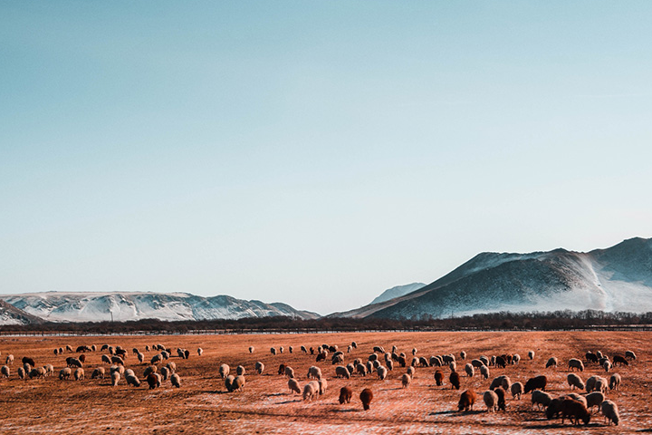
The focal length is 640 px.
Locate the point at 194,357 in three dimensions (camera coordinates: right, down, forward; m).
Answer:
(-14.30, 15.33, 69.81)

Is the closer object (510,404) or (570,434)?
(570,434)

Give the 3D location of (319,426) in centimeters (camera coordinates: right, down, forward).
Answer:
(-26, 830, 2503)

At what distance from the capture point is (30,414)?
28798mm

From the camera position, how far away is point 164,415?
92.1ft

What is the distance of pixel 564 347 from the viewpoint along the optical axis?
247ft

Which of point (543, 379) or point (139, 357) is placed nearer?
point (543, 379)

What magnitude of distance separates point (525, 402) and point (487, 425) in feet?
20.3

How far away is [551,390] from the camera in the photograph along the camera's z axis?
3419 centimetres

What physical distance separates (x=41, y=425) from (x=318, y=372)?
1837 cm

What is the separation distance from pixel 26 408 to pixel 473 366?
91.1 feet

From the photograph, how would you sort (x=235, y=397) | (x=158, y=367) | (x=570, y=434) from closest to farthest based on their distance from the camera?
(x=570, y=434) < (x=235, y=397) < (x=158, y=367)

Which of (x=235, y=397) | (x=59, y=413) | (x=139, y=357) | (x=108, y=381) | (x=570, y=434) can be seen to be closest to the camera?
(x=570, y=434)

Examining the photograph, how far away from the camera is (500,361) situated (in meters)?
50.5

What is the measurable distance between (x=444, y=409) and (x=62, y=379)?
29.1 metres

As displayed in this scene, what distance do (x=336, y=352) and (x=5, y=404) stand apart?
32.4 metres

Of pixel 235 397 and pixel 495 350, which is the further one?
pixel 495 350

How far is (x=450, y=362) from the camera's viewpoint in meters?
49.9

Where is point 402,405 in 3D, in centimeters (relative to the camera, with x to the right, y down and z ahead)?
(370, 909, 3022)

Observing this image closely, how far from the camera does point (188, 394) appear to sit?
35.8m

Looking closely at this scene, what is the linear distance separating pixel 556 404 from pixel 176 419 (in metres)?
15.8

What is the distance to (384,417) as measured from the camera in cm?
2691

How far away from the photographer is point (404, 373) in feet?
136
